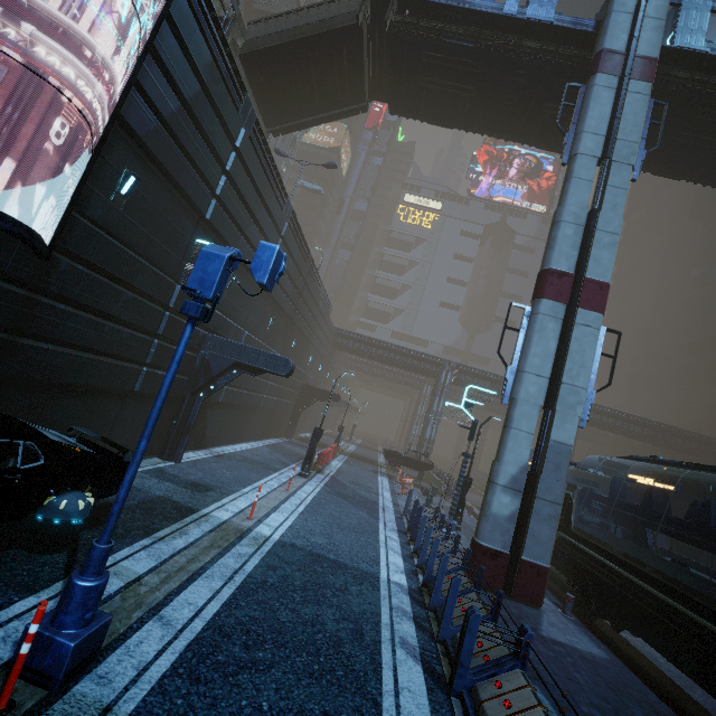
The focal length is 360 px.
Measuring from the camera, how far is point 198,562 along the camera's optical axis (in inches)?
278

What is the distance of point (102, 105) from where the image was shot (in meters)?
7.63

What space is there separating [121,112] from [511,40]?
15947mm

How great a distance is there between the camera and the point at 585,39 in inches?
576

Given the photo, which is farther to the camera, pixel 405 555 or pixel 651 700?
pixel 405 555

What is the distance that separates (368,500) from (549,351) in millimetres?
10671

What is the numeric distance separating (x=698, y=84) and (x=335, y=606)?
2270 centimetres

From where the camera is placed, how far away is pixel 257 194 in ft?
48.8

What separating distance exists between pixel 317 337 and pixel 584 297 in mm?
23358

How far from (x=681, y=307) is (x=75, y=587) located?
88003 mm

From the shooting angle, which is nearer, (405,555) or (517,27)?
(405,555)

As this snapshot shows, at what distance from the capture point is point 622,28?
43.9ft

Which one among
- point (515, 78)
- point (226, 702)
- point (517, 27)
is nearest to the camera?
point (226, 702)

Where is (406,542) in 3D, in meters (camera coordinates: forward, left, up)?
(12.63, -1.72, -6.49)

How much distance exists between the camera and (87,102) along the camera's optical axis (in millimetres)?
7320

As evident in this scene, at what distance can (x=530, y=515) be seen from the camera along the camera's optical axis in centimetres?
1065

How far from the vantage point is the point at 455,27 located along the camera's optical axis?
15359 millimetres

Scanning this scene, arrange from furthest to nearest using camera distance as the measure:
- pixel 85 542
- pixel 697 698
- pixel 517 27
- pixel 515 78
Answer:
1. pixel 515 78
2. pixel 517 27
3. pixel 697 698
4. pixel 85 542

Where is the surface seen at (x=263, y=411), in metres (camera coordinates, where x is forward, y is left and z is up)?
(24.09, 6.36, -3.58)

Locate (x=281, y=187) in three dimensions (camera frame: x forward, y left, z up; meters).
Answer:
(17.61, 3.77, 8.39)

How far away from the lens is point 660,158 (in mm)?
17719

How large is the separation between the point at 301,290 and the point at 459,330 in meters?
61.8

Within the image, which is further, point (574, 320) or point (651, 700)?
point (574, 320)
